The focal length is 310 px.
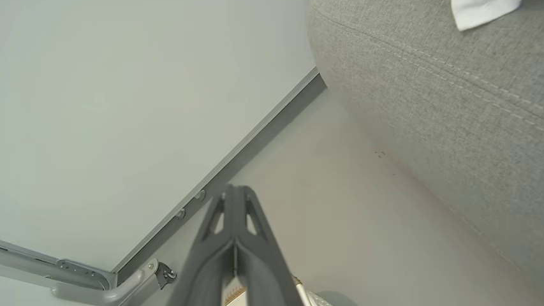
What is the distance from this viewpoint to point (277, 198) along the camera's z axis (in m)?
0.745

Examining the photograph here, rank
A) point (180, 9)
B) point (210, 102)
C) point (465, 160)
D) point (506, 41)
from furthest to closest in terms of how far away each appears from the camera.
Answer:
1. point (210, 102)
2. point (180, 9)
3. point (465, 160)
4. point (506, 41)

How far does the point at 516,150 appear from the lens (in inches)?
7.39

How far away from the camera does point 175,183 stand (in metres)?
0.825

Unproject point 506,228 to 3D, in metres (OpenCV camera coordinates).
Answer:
(0.158, 0.052, 0.229)

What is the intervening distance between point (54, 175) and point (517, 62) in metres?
0.835

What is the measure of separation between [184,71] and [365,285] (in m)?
0.537

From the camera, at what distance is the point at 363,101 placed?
34.4cm

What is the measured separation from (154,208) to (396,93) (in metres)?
0.742

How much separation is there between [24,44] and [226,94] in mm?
404

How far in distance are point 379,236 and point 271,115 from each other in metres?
0.399

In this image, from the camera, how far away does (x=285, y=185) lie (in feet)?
2.465

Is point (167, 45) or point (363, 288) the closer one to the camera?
point (363, 288)

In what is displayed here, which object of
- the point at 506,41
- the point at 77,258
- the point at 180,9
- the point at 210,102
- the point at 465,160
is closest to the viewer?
the point at 506,41

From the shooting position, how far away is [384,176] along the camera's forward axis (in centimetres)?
59.6

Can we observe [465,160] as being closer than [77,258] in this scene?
Yes

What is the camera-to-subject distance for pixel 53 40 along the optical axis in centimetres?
55.7

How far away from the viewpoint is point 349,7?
321 mm

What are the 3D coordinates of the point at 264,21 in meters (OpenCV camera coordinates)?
(-0.017, -0.265, 0.677)

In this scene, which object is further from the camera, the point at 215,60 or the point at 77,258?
the point at 77,258

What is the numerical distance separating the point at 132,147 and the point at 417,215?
0.607m

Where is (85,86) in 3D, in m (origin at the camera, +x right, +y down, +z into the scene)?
(-0.382, -0.140, 0.619)

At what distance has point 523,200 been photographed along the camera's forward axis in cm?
19.5
